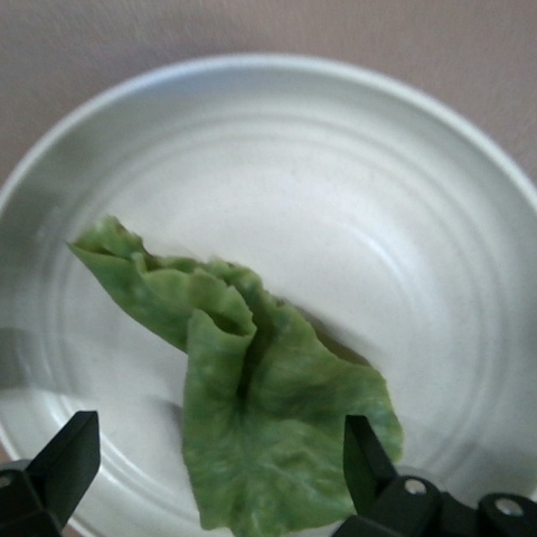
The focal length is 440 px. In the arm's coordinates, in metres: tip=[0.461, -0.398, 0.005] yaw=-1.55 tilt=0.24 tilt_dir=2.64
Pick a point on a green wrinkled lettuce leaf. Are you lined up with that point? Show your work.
Green wrinkled lettuce leaf: at (270, 396)
Where the gripper would land: (222, 437)
Offset right in the image: about 0.018 m
Offset up in the image: about 0.022 m
Image right, in the arm's axes = (cos(yaw), sin(yaw)) = (cos(-1.55), sin(-1.55)) = (0.021, -1.000)
Image up, in the arm's axes = (-sin(yaw), cos(yaw)) = (1.000, 0.021)
Move = offset right * image right + offset up * image up = 0.018 * (0.021, -1.000) + 0.022 * (1.000, 0.021) = (0.022, -0.018) m
New position = tip + move = (0.461, -0.398) + (0.022, -0.018) = (0.483, -0.416) m
Length of the move = sqrt(0.022^2 + (-0.018)^2) = 0.028 m
Lined up (within 0.02 m)? 0.028 >= 0.02, so no
